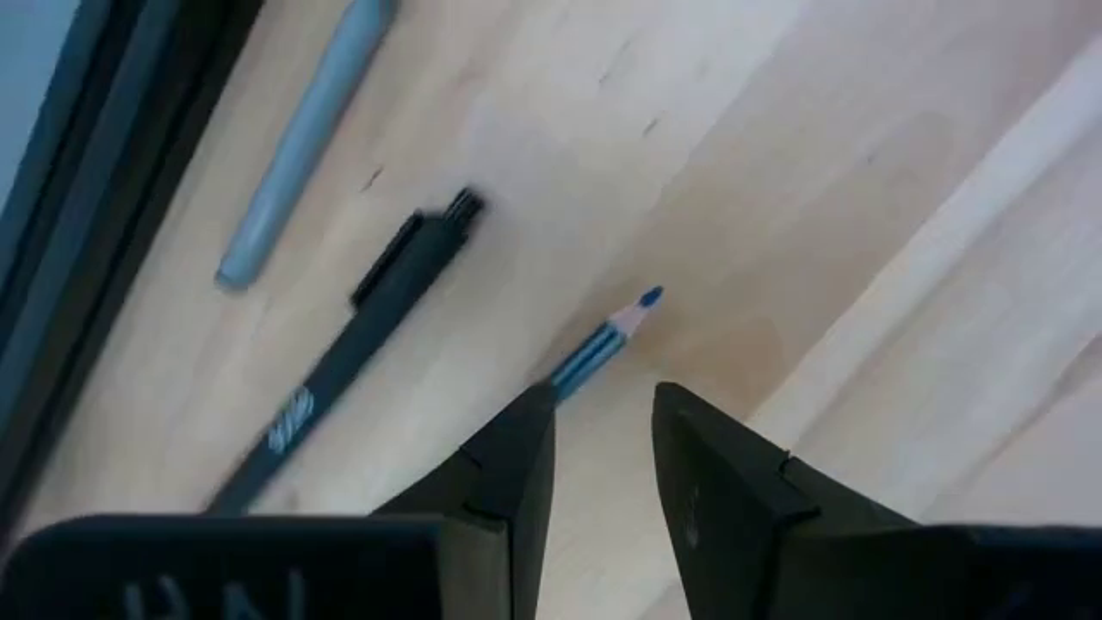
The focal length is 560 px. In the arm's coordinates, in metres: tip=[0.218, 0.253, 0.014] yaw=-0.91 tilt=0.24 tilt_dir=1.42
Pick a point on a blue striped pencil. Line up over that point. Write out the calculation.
Blue striped pencil: at (606, 338)
Where the gripper would land: (615, 380)
Gap right in the image ≈ -0.001 m
Gap up in the image ≈ 0.011 m
Image right, in the arm's axes = (cos(yaw), sin(yaw)) = (cos(-0.91), sin(-0.91)) = (0.614, -0.790)
Image up, in the arm's axes = (-sin(yaw), cos(yaw)) = (0.790, 0.614)
Move = gap right × image right + gap up × image up = -0.001 × (0.614, -0.790) + 0.011 × (0.790, 0.614) = (0.008, 0.008) m
Target = tip + move = (0.218, 0.253) + (0.008, 0.008) = (0.226, 0.261) m
Distance to move = √(0.008² + 0.008²) = 0.011 m
Lined up already (within 0.02 m)? 0.011 < 0.02, so yes
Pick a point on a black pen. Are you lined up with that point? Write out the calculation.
Black pen: at (353, 345)
Where the gripper would land: (615, 380)
Gap right in the image ≈ -0.061 m
Gap up in the image ≈ 0.007 m
Image right, in the arm's axes = (cos(yaw), sin(yaw)) = (cos(-0.91), sin(-0.91)) = (0.614, -0.790)
Image up, in the arm's axes = (-sin(yaw), cos(yaw)) = (0.790, 0.614)
Move = gap right × image right + gap up × image up = -0.061 × (0.614, -0.790) + 0.007 × (0.790, 0.614) = (-0.032, 0.052) m
Target = tip + move = (0.218, 0.253) + (-0.032, 0.052) = (0.186, 0.305) m
Distance to move = √((-0.032)² + 0.052²) = 0.061 m
Lined up (within 0.02 m)? 0.061 ≥ 0.02, so no
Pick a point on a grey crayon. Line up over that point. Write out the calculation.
Grey crayon: at (310, 140)
Where the gripper would land: (615, 380)
Gap right in the image ≈ -0.069 m
Gap up in the image ≈ 0.055 m
Image right, in the arm's axes = (cos(yaw), sin(yaw)) = (cos(-0.91), sin(-0.91)) = (0.614, -0.790)
Image up, in the arm's axes = (-sin(yaw), cos(yaw)) = (0.790, 0.614)
Move = gap right × image right + gap up × image up = -0.069 × (0.614, -0.790) + 0.055 × (0.790, 0.614) = (0.001, 0.088) m
Target = tip + move = (0.218, 0.253) + (0.001, 0.088) = (0.219, 0.341) m
Distance to move = √(0.001² + 0.088²) = 0.088 m
Lined up already (within 0.02 m)? 0.088 ≥ 0.02, so no
